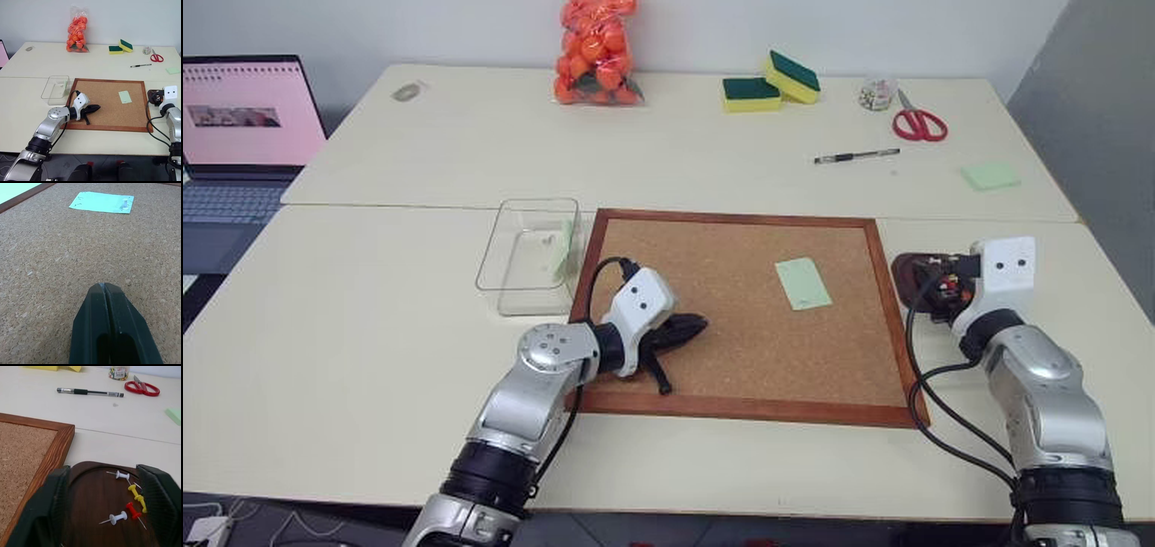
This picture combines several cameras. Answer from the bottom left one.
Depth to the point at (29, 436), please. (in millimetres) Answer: Close to 181mm.
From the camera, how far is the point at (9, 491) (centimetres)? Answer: Estimated at 13cm.
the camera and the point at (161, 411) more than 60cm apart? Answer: no
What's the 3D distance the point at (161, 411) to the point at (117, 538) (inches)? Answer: approx 12in
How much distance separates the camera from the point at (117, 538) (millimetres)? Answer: Approximately 116mm.
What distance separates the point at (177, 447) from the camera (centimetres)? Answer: Approximately 23cm.
